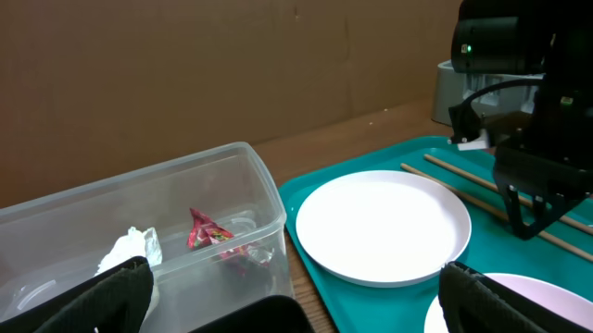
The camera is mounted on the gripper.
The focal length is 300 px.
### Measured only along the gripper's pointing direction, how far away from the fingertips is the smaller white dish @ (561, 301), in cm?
6.8 cm

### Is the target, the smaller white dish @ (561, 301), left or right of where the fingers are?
right

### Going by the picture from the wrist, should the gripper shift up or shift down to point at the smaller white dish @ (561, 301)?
down

